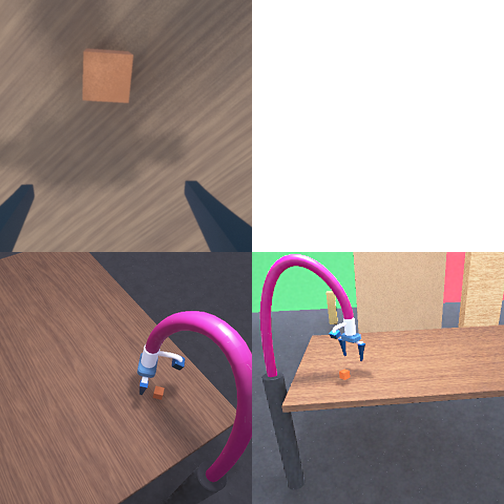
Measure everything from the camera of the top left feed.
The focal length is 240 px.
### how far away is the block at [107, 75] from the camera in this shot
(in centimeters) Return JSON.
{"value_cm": 15.8}

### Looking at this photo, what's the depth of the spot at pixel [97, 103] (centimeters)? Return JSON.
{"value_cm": 19.6}

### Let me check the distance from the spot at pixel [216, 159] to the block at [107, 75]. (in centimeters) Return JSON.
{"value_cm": 13.5}

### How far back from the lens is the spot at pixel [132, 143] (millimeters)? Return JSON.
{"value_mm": 212}

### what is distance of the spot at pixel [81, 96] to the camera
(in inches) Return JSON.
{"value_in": 7.6}

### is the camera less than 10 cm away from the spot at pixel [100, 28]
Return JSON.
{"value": false}

